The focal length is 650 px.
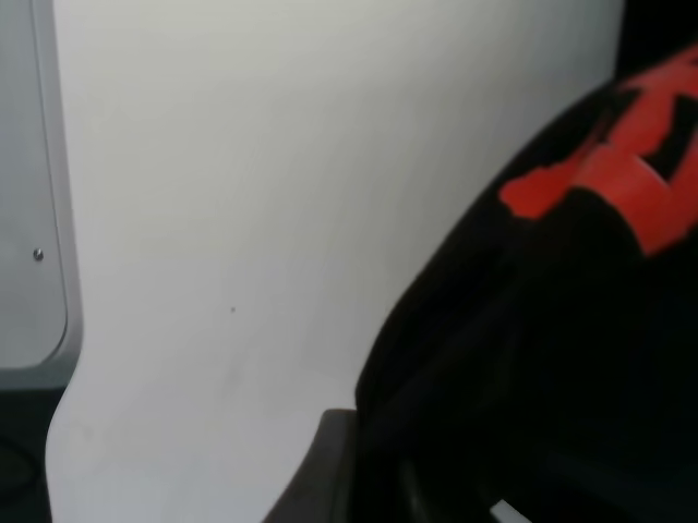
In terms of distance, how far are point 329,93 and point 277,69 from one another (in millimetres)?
22

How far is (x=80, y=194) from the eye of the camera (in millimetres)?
268

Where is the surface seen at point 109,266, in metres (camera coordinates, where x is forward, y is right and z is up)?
(0.270, -0.097, 0.000)

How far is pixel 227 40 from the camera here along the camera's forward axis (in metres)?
0.25

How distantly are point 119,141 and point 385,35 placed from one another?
0.11m

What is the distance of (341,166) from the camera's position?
0.25 m

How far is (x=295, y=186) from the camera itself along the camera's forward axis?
0.838ft

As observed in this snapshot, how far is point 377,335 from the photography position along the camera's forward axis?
258mm

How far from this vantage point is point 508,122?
0.795 ft

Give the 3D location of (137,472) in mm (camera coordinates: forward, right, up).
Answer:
(281, -88, -88)

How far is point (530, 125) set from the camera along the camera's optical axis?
0.24 m

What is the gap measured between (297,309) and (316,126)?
0.07 m

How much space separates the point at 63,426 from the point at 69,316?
4.8cm

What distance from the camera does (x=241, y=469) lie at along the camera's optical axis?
27.5 cm

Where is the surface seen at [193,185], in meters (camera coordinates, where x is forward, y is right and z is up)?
(0.261, -0.060, 0.032)

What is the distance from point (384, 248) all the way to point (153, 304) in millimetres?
98

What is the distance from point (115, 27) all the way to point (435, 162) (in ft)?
0.44

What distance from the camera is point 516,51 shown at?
0.24 metres
